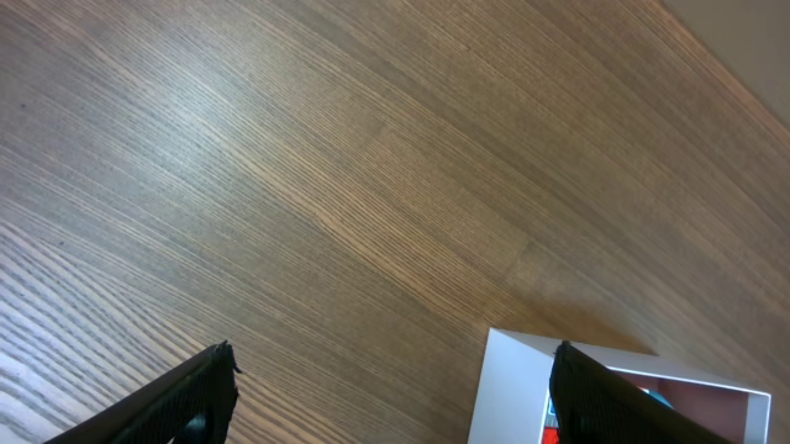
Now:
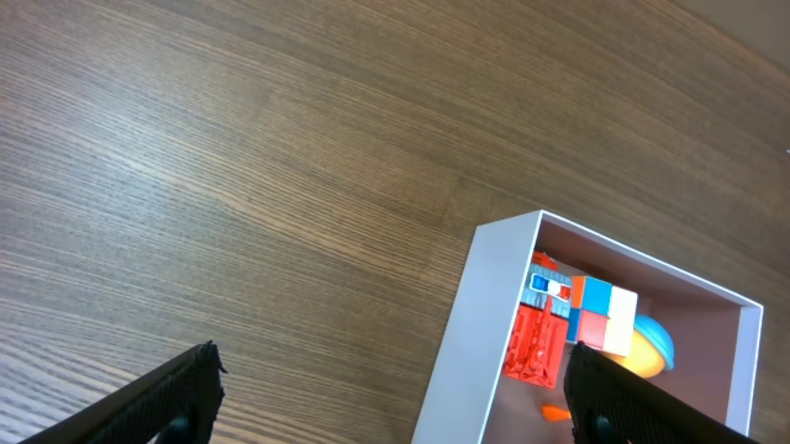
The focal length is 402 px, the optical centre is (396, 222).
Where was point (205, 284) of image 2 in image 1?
[287, 287]
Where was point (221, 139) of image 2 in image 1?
[330, 160]
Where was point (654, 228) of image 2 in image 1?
[695, 331]
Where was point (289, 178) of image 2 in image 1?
[380, 208]
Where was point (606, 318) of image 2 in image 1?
hidden
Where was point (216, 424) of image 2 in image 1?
[266, 412]
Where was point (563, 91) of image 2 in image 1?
[645, 182]
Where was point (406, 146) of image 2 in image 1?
[490, 202]
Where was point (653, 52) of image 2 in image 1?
[742, 162]
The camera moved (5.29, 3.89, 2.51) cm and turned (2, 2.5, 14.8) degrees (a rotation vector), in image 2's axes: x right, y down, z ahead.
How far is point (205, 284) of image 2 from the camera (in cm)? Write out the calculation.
In image 1: (287, 287)
Lens distortion: small
Corrected for the turn = (287, 287) rotated by (-2, -2.5, -14.8) degrees = (290, 331)
Shift in x = 290 - 205 = 85 px
Pixels from centre = 290 - 396 = -106 px
Depth = (focal length * move right - pixels from centre * move ahead) / shift = (402 * 5.29 - (-106) * 2.51) / 85 = (2126.58 - (-266.06)) / 85 = 2392.64 / 85 = 28.1 cm
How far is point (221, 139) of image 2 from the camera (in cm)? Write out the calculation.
In image 1: (330, 160)
Lens distortion: small
Corrected for the turn = (330, 160) rotated by (-2, -2.5, -14.8) degrees = (300, 195)
Shift in x = 300 - 221 = 79 px
Pixels from centre = 300 - 396 = -96 px
Depth = (focal length * move right - pixels from centre * move ahead) / shift = (402 * 5.29 - (-96) * 2.51) / 79 = (2126.58 - (-240.96)) / 79 = 2367.54 / 79 = 30.0 cm
